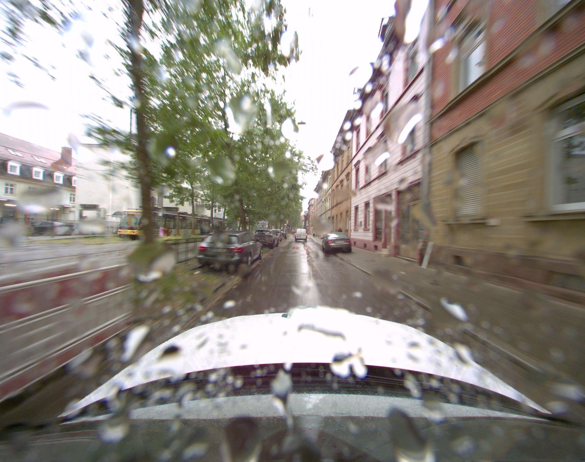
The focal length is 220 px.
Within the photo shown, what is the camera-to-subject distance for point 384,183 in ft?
41.5

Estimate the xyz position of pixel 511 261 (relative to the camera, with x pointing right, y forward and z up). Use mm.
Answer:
(4939, 5019, -716)

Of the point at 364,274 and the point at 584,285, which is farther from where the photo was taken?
the point at 364,274

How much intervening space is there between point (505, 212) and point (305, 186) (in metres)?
11.2

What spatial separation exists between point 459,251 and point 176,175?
832cm

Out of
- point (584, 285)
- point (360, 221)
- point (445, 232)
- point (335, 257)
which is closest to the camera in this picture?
point (584, 285)

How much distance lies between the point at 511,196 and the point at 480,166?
1.31 meters

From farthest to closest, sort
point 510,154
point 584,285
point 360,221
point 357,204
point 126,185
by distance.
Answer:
point 126,185
point 357,204
point 360,221
point 510,154
point 584,285

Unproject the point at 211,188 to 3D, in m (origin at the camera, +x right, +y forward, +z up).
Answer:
(-10.63, 27.31, 5.08)

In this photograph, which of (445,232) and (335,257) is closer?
(445,232)

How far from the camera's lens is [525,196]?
4.84 meters

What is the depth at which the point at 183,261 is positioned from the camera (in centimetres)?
808

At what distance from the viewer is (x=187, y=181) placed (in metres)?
6.56

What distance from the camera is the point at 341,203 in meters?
25.2

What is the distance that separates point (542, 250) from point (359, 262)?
20.0 feet

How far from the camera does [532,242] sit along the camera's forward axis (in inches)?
183

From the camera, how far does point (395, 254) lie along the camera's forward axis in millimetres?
11055

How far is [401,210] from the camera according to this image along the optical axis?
10.9m

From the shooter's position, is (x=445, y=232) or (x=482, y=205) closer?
(x=482, y=205)

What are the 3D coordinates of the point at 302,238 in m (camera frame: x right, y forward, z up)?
(0.76, 30.19, -1.20)

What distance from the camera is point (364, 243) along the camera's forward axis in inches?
635

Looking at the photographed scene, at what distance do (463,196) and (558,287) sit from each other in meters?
3.42

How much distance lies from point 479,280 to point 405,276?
1.75 m
